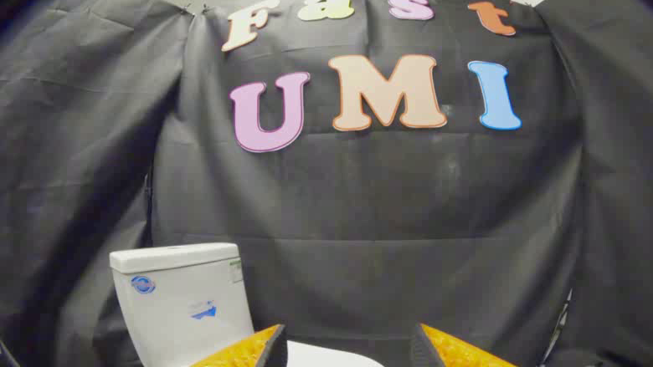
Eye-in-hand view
If you measured straight from the tank at (x=181, y=305) to point (x=192, y=110) with a ruler, what would you get? A straight line from the tank at (x=181, y=305) to point (x=192, y=110) would be 809 mm long.
Compute the norm of the vector from point (x=559, y=233) to the black cloth wall at (x=382, y=204). Taking depth into account, point (x=559, y=233) and the black cloth wall at (x=382, y=204) are 611 mm apart.
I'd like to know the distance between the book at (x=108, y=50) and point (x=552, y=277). This image doesn't seem to have a book in it.
